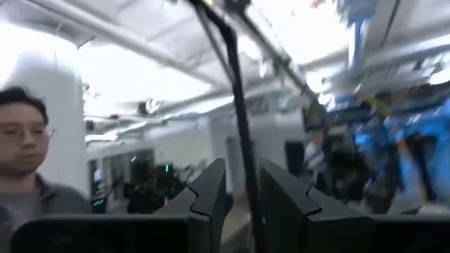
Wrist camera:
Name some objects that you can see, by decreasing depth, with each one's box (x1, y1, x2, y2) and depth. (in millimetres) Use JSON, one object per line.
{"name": "ceiling light", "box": [174, 96, 233, 116], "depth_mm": 3981}
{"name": "ceiling light", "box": [259, 62, 269, 78], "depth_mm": 3326}
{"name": "ceiling light", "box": [79, 44, 211, 102], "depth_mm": 2772}
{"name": "ceiling light", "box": [254, 0, 348, 65], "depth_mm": 2570}
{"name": "metal ceiling pipe", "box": [21, 0, 224, 87], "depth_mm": 2048}
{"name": "black pole", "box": [189, 0, 268, 253], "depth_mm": 844}

